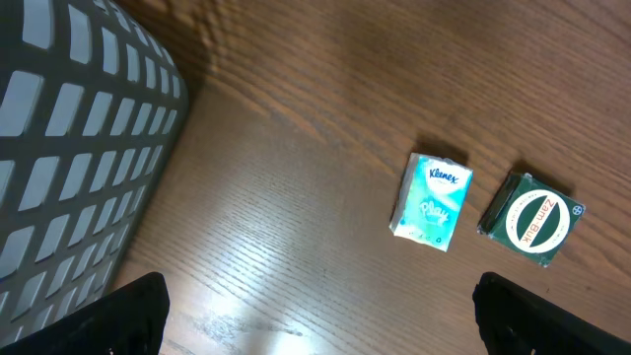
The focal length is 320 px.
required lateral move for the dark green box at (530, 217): right
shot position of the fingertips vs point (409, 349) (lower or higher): higher
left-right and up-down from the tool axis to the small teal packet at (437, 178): 10.2 centimetres right; 4.9 centimetres down
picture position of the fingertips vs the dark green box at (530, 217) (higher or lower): lower
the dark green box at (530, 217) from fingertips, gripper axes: 18.6 centimetres right; 8.0 centimetres down; 16.4 centimetres forward
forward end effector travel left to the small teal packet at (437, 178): 17.5 centimetres
